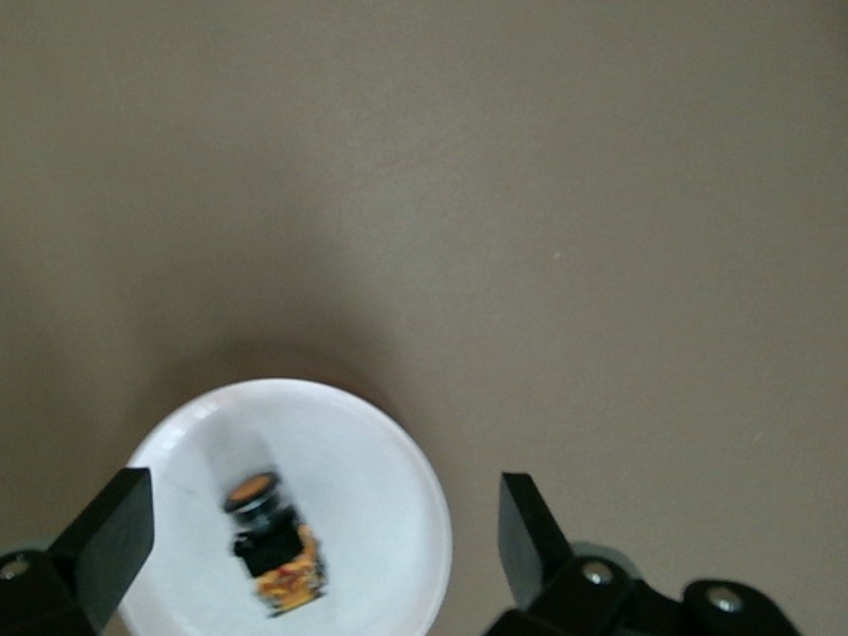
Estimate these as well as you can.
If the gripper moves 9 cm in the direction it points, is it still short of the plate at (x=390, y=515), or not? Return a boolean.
true

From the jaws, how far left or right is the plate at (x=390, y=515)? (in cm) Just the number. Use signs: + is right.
+2.4

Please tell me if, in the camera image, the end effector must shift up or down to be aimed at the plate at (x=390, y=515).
down

